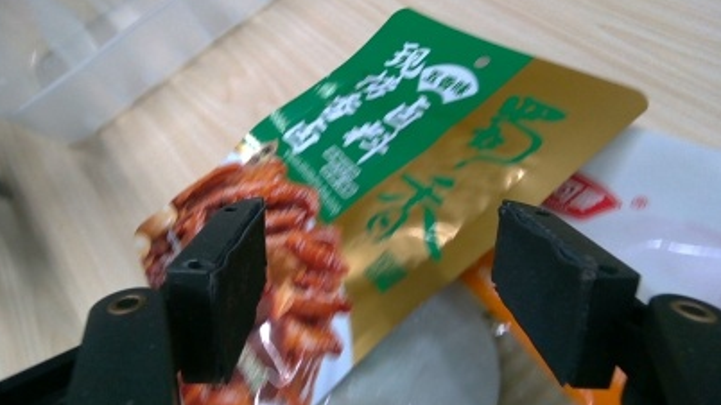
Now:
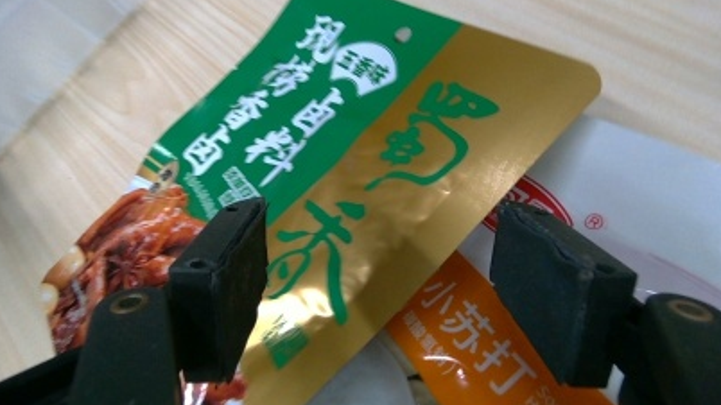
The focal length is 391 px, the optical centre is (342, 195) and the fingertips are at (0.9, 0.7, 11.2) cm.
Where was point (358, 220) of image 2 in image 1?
[449, 188]
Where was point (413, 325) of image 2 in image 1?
[484, 277]
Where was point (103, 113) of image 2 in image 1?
[204, 100]
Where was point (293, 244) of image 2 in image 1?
[391, 204]
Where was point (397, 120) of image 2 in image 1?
[480, 120]
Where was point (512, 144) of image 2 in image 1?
[578, 140]
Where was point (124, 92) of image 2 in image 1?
[226, 85]
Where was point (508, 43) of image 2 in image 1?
[573, 73]
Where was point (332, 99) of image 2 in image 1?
[420, 104]
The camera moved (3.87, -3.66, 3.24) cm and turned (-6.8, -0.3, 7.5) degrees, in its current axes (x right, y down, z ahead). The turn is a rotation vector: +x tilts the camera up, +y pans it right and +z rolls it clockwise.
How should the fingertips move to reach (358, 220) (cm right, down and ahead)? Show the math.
Match in image 1: (449, 188)
Lens distortion: small
Corrected for the turn = (449, 188) rotated by (6.8, 0.3, -7.5) degrees = (448, 127)
Disparity in y = 127 - 220 = -93 px
Pixels from centre = 127 - 195 = -68 px
Depth = (focal length * move down - pixels from centre * move ahead) / disparity = (391 * (-3.66) - (-68) * 3.24) / (-93) = (-1431.06 - (-220.32)) / (-93) = -1210.74 / (-93) = 13.0 cm
Right of the camera = (x - centre x) * depth / focal length = (358 - 342) * 13.0 / 391 = 0.5 cm
Down from the camera = (y - centre y) * depth / focal length = (220 - 195) * 13.0 / 391 = 0.8 cm
Offset = (right, down, depth) - fingertips = (0.5, 0.8, 13.0) - (0.9, 0.7, 11.2) = (-0.4, 0.1, 1.8) cm
Is that point where the fingertips would close? no
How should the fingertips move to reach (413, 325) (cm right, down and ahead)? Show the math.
Match in image 1: (484, 277)
Lens distortion: small
Corrected for the turn = (484, 277) rotated by (6.8, 0.3, -7.5) degrees = (491, 211)
Disparity in y = 211 - 325 = -114 px
Pixels from centre = 211 - 195 = 16 px
Depth = (focal length * move down - pixels from centre * move ahead) / disparity = (391 * (-3.66) - 16 * 3.24) / (-114) = (-1431.06 - 51.84) / (-114) = -1482.9 / (-114) = 13.0 cm
Right of the camera = (x - centre x) * depth / focal length = (413 - 342) * 13.0 / 391 = 2.4 cm
Down from the camera = (y - centre y) * depth / focal length = (325 - 195) * 13.0 / 391 = 4.3 cm
Offset = (right, down, depth) - fingertips = (2.4, 4.3, 13.0) - (0.9, 0.7, 11.2) = (1.5, 3.6, 1.8) cm
Is that point where the fingertips would close? no
